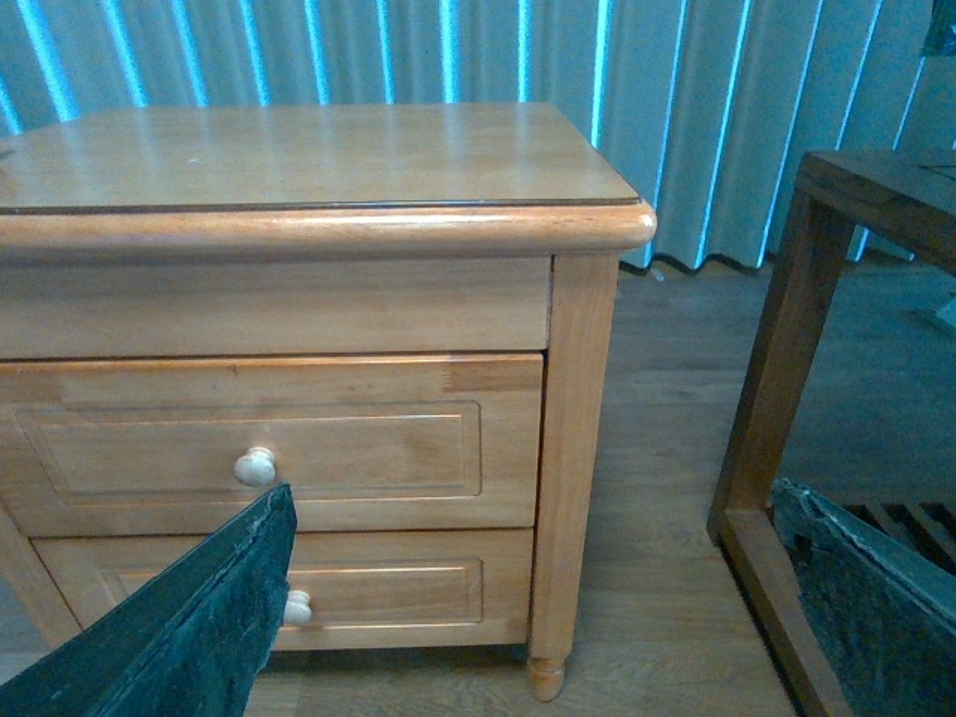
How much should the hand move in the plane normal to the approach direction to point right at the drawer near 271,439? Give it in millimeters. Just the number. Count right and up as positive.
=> [-146, -168]
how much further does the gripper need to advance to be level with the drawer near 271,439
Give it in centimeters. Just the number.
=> 23.7
